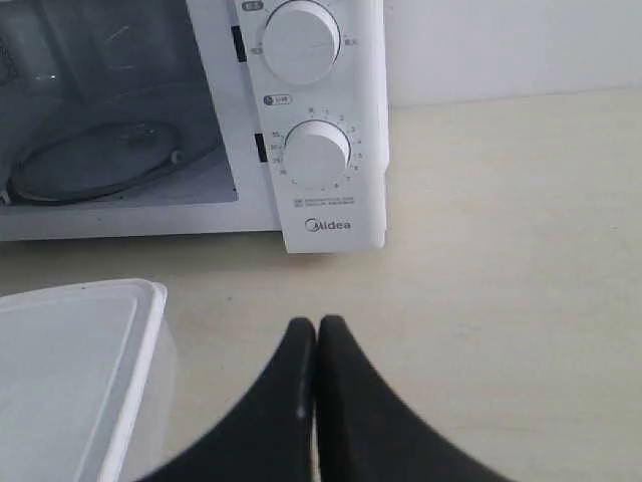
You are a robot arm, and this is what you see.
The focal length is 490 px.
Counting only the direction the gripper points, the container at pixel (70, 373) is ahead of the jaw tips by 0.155 meters.
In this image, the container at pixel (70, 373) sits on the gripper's left.
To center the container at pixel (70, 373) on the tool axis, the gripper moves 0.150 meters left and 0.123 meters down.
